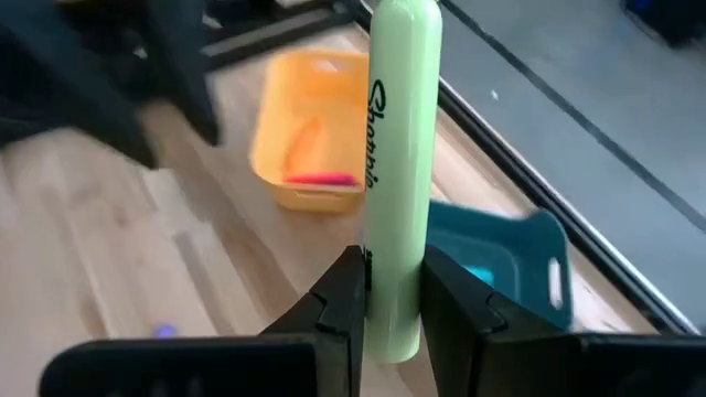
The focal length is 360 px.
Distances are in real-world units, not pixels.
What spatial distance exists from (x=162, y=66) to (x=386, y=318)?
11.1 centimetres

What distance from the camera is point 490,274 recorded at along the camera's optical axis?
40.6 centimetres

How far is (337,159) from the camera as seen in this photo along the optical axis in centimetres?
47.4

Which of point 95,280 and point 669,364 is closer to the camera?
point 669,364

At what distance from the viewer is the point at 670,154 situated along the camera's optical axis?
1.708 m

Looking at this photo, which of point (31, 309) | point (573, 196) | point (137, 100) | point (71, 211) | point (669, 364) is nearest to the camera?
point (669, 364)

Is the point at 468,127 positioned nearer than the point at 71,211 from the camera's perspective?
No

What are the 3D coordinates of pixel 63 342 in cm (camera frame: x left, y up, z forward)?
(28.8, -13.9, 34.4)

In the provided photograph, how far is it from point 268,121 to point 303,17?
289mm

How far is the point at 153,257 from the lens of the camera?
1.284 feet

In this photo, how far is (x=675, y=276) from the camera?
1.392 m

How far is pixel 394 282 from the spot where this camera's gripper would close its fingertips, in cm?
1.9

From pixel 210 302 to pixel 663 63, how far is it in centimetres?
268.7

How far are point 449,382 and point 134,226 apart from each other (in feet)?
1.418

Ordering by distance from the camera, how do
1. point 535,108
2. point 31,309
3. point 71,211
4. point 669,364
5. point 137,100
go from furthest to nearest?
point 535,108
point 137,100
point 71,211
point 31,309
point 669,364

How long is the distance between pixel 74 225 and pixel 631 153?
207.5 centimetres

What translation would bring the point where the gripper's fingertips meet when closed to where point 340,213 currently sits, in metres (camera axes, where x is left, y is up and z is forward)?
(0.034, 0.001, 0.327)

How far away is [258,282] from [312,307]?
0.344m

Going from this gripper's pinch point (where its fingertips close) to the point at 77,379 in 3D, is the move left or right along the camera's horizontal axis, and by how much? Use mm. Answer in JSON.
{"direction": "left", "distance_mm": 40}

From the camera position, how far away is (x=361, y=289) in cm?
8.0

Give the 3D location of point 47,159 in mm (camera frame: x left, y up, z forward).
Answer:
(385, 49, 436)

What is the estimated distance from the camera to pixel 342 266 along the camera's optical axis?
0.089 metres

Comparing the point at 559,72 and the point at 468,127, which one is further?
the point at 559,72

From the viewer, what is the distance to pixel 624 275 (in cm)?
42.0

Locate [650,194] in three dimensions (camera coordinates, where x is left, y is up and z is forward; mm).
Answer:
(-1292, 20, 1574)

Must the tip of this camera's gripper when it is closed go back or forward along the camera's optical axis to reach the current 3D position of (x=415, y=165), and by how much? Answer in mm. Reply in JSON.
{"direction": "back", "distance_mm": 26}

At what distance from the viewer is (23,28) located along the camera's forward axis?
0.099m
